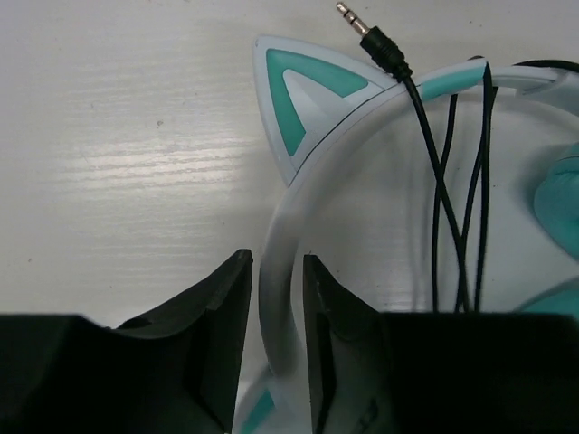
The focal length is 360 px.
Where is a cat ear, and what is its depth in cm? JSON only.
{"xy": [310, 85], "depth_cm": 12.4}
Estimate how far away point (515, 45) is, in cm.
16.7
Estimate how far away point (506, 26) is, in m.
0.166
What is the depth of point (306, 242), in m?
0.172
